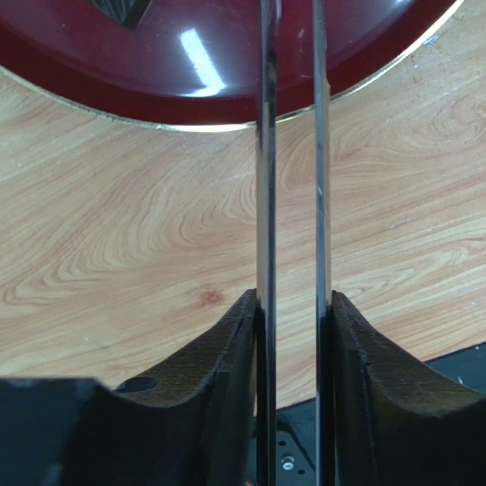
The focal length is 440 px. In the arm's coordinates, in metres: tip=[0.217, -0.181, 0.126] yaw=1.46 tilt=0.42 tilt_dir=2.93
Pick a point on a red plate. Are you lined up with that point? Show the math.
Red plate: at (166, 73)
Where the gripper would land: (287, 188)
Gap right in the picture ≈ -0.061 m
Gap up in the picture ≈ 0.063 m
Picture right, in the arm's axes = (cos(yaw), sin(yaw)) = (cos(1.46), sin(1.46)) = (0.111, 0.994)
Picture up, in the arm's axes = (-sin(yaw), cos(yaw)) = (-0.994, 0.111)
Move = gap right × picture right + gap up × picture up = -0.061 × (0.111, 0.994) + 0.063 × (-0.994, 0.111) = (-0.069, -0.054) m
New position = tip + move = (0.217, -0.181) + (-0.069, -0.054) = (0.148, -0.235) m
Distance to move = √((-0.069)² + (-0.054)²) = 0.088 m
Lined up (within 0.02 m)? 0.088 ≥ 0.02, so no
